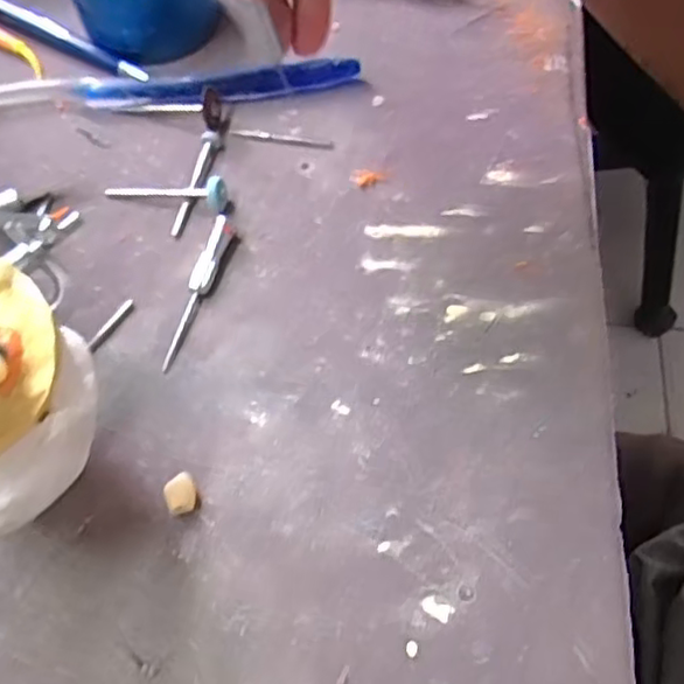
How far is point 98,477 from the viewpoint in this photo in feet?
0.774

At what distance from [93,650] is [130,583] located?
2.0 centimetres

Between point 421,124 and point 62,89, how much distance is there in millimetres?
148

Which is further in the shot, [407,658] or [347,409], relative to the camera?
[347,409]

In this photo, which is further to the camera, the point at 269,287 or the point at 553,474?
the point at 269,287

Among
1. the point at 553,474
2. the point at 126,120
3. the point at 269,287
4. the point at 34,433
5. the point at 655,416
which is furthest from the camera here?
the point at 655,416

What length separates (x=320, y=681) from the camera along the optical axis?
20.9cm

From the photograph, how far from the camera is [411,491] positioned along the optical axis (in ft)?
0.765

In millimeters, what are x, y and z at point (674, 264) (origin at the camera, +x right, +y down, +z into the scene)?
(511, -120, 1112)

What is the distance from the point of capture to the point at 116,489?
0.771 feet

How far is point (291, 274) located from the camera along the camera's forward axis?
272 millimetres

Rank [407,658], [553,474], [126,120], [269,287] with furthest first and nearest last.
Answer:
1. [126,120]
2. [269,287]
3. [553,474]
4. [407,658]

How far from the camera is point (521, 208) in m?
0.283

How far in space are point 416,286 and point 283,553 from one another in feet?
0.343

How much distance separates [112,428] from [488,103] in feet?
0.650

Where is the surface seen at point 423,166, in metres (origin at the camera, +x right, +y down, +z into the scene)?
(0.033, -0.070, 0.293)

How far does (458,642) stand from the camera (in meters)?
0.212

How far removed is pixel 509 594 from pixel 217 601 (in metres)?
0.086

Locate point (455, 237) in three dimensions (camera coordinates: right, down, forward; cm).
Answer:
(4.3, -4.0, 27.7)

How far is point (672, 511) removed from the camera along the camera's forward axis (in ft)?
1.491

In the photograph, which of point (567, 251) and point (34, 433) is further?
point (567, 251)

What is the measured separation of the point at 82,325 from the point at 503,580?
0.542 ft

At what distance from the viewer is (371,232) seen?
10.96 inches
